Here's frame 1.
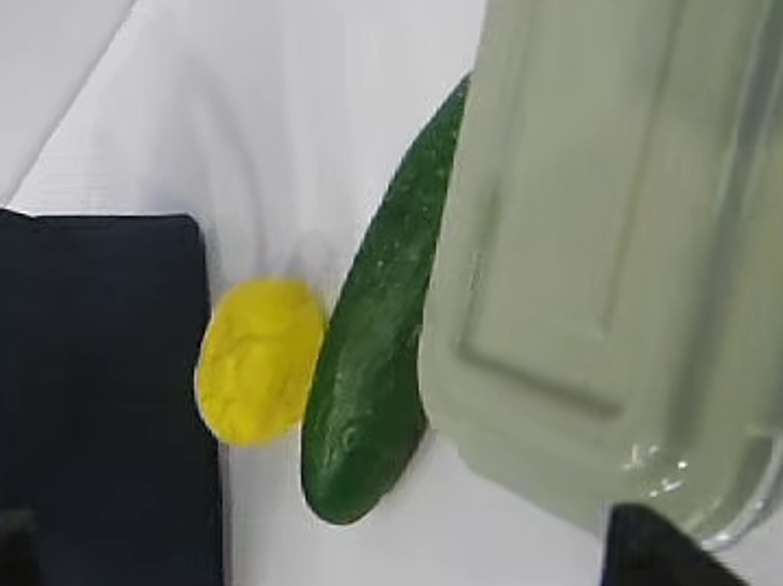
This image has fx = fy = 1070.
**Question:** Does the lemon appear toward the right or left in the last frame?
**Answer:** left

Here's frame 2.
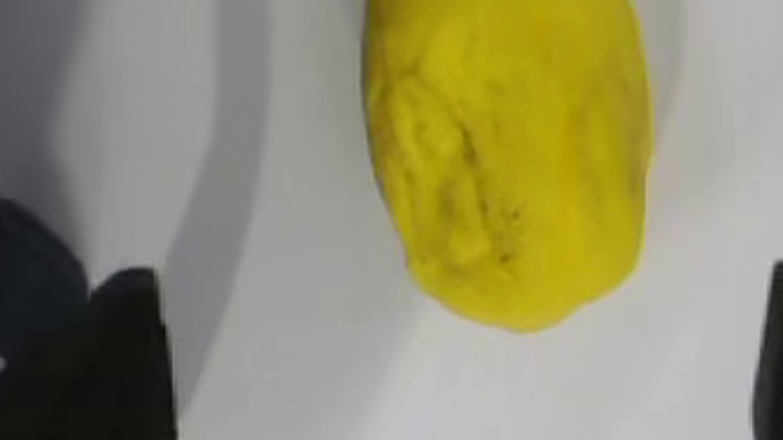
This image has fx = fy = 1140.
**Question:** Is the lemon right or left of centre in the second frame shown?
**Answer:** right

